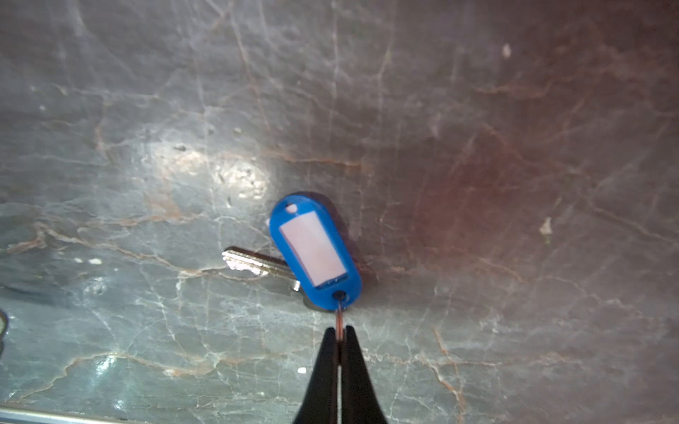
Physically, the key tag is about 0.048 metres in length.
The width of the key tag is 0.022 metres.
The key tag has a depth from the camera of 0.083 metres.
